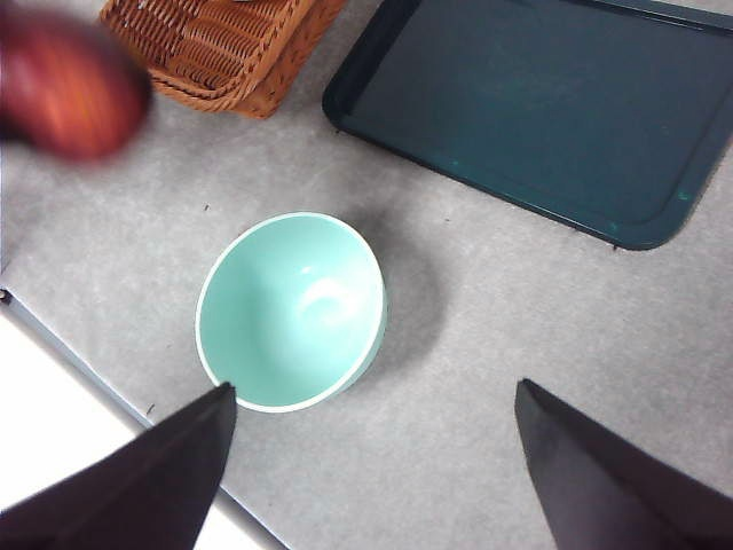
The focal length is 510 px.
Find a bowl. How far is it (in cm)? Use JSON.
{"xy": [292, 311], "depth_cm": 34.0}
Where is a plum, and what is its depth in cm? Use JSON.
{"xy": [63, 86], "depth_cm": 16.6}
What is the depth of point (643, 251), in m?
0.301
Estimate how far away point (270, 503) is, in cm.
32.3
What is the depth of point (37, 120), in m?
0.169
